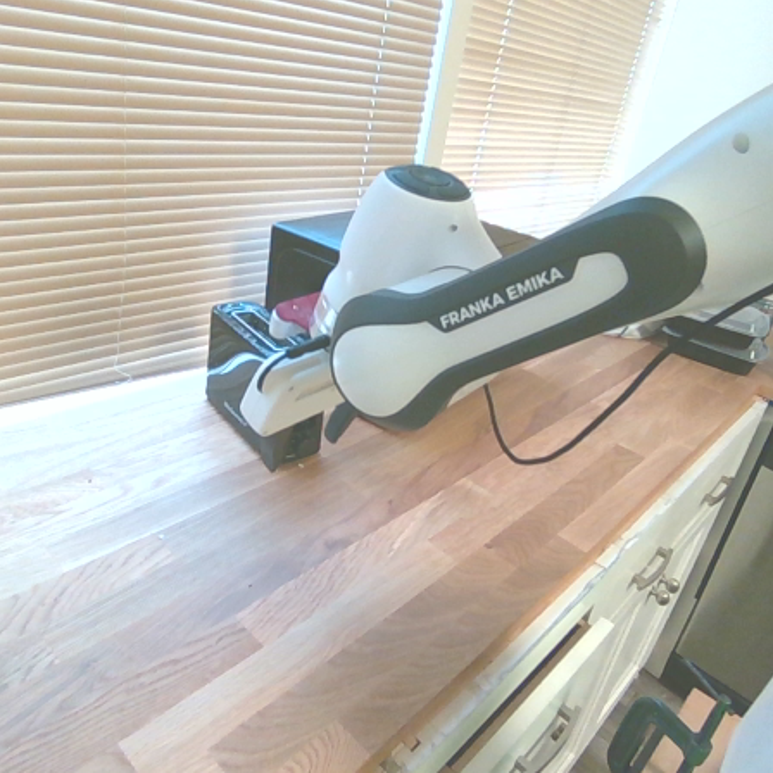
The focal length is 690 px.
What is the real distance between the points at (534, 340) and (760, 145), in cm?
14.8
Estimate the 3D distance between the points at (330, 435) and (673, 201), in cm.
49.5
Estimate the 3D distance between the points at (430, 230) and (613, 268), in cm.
17.9
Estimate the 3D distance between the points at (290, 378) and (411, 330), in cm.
17.5
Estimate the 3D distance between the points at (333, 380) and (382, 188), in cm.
19.6
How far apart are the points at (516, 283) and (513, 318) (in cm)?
2.1
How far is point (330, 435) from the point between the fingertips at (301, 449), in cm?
4.0
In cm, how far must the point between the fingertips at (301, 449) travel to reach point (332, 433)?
4.1
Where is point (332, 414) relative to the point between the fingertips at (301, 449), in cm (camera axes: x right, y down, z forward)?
3.3, -3.7, 1.0
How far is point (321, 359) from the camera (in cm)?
60.6
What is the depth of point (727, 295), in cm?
37.1
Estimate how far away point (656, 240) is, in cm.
35.0
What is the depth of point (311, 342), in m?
0.590
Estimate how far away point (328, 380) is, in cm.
63.2
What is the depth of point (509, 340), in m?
0.405
